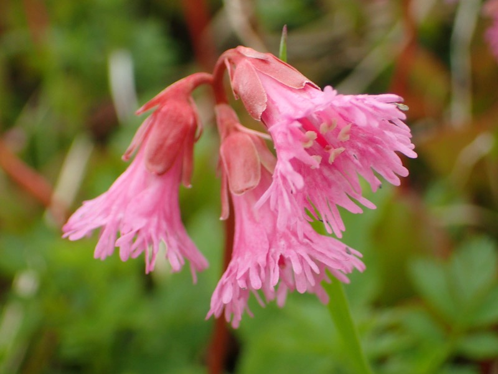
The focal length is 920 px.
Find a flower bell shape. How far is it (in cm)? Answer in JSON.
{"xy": [263, 237], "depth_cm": 7.7}
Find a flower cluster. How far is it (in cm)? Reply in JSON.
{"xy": [254, 179], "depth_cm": 7.9}
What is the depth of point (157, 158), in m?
0.083
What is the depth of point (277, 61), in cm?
7.8
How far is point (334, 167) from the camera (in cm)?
7.4
